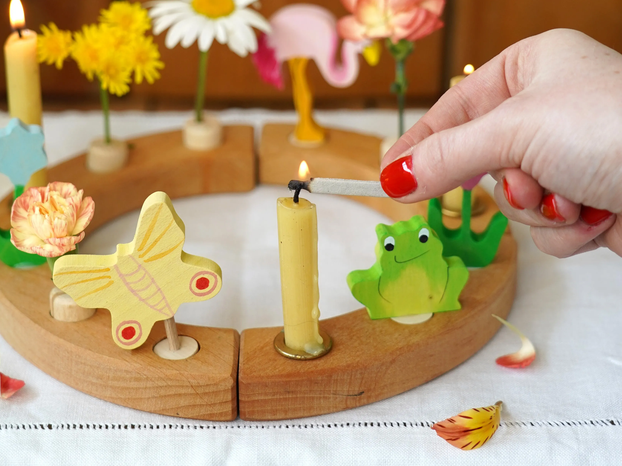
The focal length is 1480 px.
What's the distance to the yellow beeswax candle at pixel (x=24, y=78) from the camera position, in cm?
84.7
Distance of the flower bouquet at pixel (x=106, y=65) from camera < 180 centimetres? Yes or no?
Yes
How far apart are the surface at (x=235, y=223) and the blue wooden flower figure at pixel (x=18, y=169) in real space, point to point, in cm?
15.9
How far is the surface at (x=235, y=223) from where the picture was taken, in cm?
92.3
Give me the depth of the wooden peg stand at pixel (x=222, y=350). [cm]
76.4
What is the distance between the pink flamingo figure at pixel (x=302, y=48) and the yellow beeswax candle at pixel (x=24, y=78), measured point to point, in cm?
18.2
